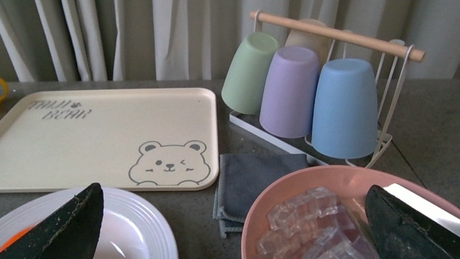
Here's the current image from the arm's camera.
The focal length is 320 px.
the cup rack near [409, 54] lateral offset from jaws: 21.8 centimetres right
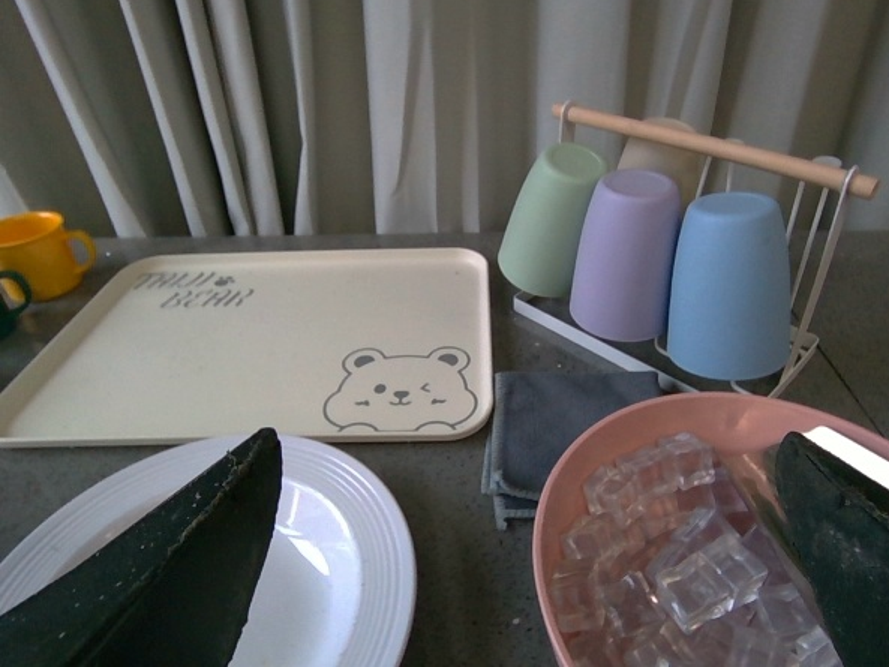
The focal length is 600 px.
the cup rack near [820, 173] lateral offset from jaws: 20.5 centimetres right
